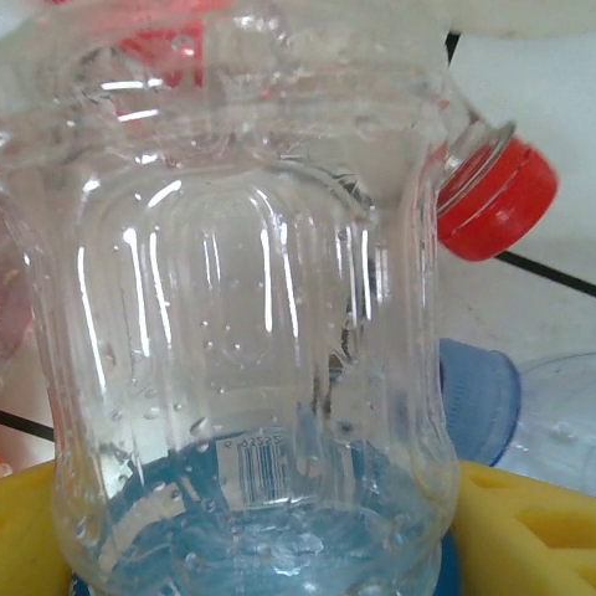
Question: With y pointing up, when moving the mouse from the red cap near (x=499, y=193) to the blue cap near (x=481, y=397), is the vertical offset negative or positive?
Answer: negative

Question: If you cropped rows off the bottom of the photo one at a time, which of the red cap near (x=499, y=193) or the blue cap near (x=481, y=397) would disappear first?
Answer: the blue cap

